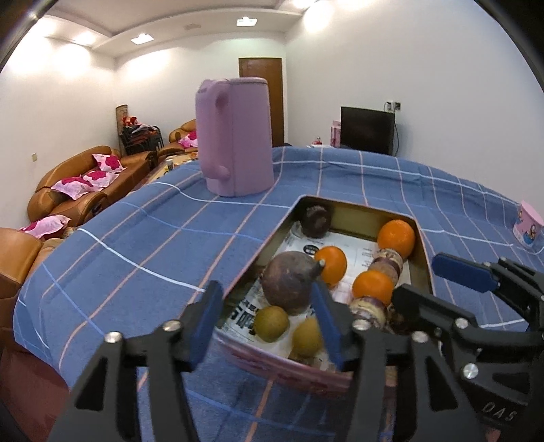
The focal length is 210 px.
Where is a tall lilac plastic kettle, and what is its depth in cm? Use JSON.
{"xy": [233, 109], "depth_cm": 29.0}
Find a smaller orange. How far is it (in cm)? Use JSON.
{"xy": [373, 283], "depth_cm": 15.0}
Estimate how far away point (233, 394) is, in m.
0.108
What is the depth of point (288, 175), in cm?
43.8
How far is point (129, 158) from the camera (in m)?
2.616
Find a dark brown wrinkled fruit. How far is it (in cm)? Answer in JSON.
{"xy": [288, 276], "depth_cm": 14.7}
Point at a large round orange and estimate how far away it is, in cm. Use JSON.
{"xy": [333, 272], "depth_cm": 17.6}
